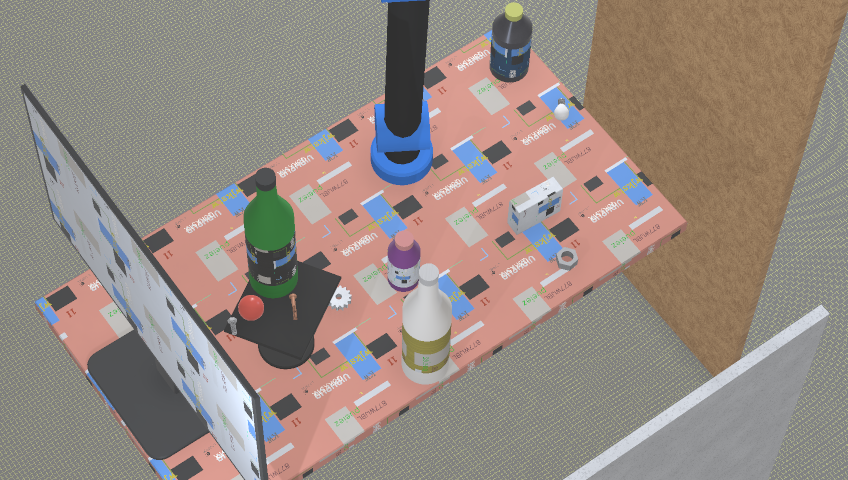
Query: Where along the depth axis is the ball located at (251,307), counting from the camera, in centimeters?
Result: 345cm
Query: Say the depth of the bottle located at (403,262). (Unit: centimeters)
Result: 359cm
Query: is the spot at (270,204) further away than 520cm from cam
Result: No
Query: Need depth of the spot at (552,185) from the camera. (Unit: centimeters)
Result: 369cm
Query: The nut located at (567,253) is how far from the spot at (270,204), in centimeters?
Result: 62cm
